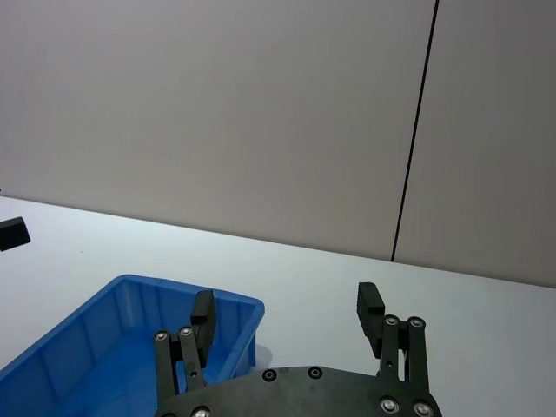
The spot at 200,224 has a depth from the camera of 66.3 cm.
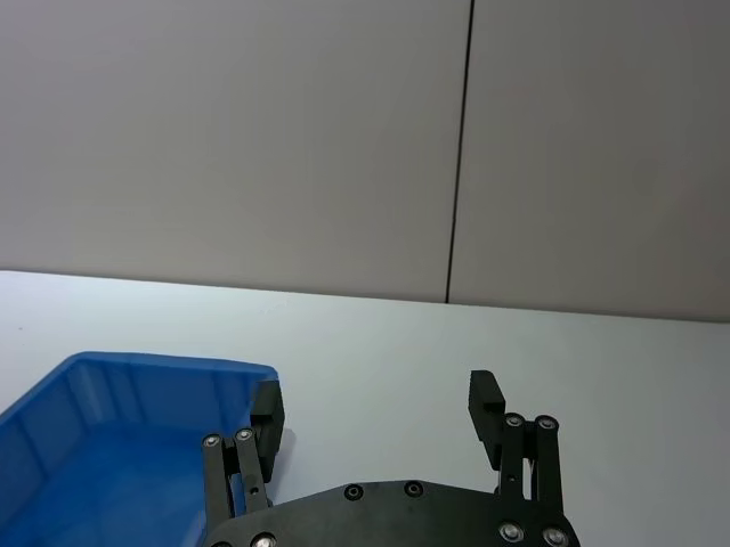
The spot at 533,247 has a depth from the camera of 53.5 cm.
